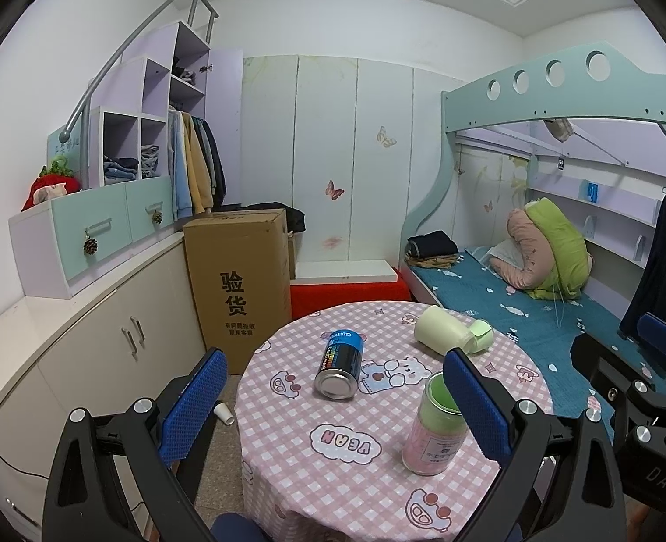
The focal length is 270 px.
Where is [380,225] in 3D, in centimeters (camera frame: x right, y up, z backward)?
(34.0, 32.7, -189.4)

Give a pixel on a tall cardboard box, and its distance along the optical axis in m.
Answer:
[239,287], 1.189 m

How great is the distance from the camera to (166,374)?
89.2 cm

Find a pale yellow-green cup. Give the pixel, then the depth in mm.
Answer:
[447, 335], 457 mm

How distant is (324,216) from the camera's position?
184.1 centimetres

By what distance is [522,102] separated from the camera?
2.643 feet

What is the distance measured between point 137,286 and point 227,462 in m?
0.799

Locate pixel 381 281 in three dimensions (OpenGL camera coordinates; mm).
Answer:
(301, -64, -1677)

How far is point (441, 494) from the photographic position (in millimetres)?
223

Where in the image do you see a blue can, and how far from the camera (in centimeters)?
(339, 363), 38.4 centimeters

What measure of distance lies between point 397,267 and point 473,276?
59.9 cm

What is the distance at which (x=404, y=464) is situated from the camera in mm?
273

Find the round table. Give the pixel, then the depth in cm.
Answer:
(368, 494), 23.6 cm

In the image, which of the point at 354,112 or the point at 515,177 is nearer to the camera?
the point at 354,112

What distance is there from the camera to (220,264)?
3.738 feet

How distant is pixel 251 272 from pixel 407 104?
1.518 m

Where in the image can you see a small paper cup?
[224, 412]

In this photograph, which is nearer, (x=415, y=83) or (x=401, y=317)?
(x=401, y=317)

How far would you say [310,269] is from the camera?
5.843ft

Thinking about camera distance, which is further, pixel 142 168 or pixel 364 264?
pixel 364 264

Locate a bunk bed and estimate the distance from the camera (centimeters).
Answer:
[530, 296], 130.6 centimeters

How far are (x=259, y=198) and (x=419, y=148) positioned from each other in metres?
1.174

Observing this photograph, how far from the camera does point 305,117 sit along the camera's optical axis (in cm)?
158.0
